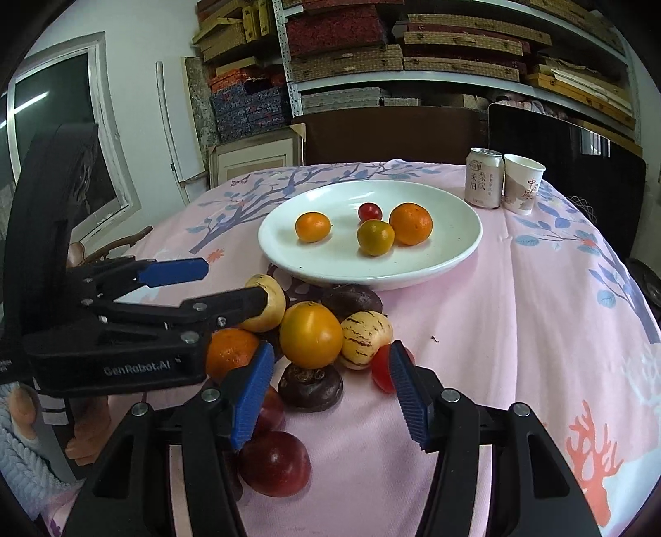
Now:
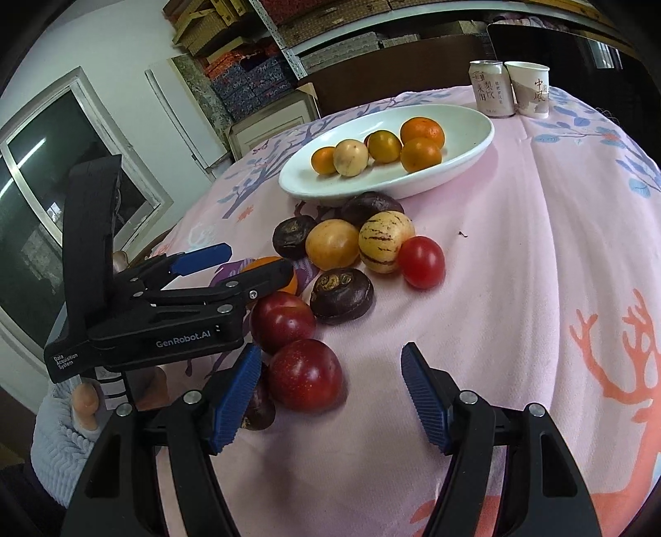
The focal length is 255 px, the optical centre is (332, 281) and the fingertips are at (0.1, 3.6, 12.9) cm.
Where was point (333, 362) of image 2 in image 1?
[304, 455]
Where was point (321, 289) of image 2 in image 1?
[293, 377]
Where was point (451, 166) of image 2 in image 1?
[436, 271]
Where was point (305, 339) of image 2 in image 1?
[277, 430]
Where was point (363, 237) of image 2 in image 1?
[343, 335]
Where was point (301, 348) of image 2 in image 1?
[274, 439]
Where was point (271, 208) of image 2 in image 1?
[243, 260]
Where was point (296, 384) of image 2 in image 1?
[266, 471]
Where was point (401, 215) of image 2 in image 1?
[383, 318]
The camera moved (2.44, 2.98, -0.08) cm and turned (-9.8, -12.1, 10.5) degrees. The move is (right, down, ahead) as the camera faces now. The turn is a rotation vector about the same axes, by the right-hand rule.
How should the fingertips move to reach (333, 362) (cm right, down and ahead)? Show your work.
Same point in image 1: (304, 455)
Lens distortion: large, but it mostly cancels out here
With the camera's turn undone = (304, 455) rotated by (9.8, 12.1, -10.5) degrees = (384, 396)
Disparity in x = 384 - 333 = 51 px
Pixels from centre = 384 - 332 = 52 px
Depth = (focal length * move right - pixels from centre * move ahead) / disparity = (255 * 2.44 - 52 * (-0.08)) / 51 = (622.2 - (-4.16)) / 51 = 626.36 / 51 = 12.3 cm
Right of the camera = (x - centre x) * depth / focal length = (333 - 332) * 12.3 / 255 = 0.0 cm
Down from the camera = (y - centre y) * depth / focal length = (362 - 281) * 12.3 / 255 = 3.9 cm
From the fingertips = (right, down, depth) - fingertips = (0.0, 3.9, 12.3) - (0.1, 3.6, 12.9) = (-0.1, 0.3, -0.6) cm
Between the fingers? yes
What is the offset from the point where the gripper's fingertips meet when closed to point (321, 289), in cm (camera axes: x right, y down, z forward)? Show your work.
Same point in image 1: (293, 377)
Lens distortion: too large to triangulate
Depth by eye ≈ 15.8 cm
Right of the camera = (x - centre x) * depth / focal length = (321 - 332) * 15.8 / 255 = -0.7 cm
Down from the camera = (y - centre y) * depth / focal length = (289 - 281) * 15.8 / 255 = 0.5 cm
From the fingertips = (right, down, depth) - fingertips = (-0.7, 0.5, 15.8) - (0.1, 3.6, 12.9) = (-0.8, -3.1, 2.9) cm
Between the fingers? no
